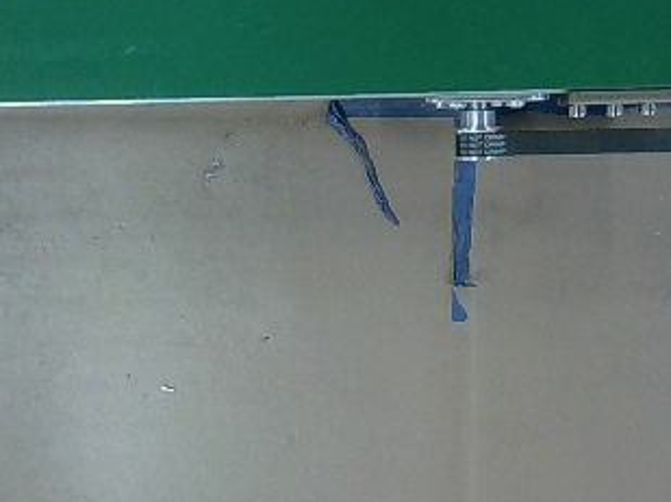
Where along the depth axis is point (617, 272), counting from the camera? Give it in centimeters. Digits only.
47.1
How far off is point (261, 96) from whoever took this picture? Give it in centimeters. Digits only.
39.9
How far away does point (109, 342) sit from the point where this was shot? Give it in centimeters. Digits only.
48.4
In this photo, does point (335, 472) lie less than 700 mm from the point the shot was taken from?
yes
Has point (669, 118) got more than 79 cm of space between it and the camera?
no
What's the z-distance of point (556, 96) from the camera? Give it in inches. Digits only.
15.7
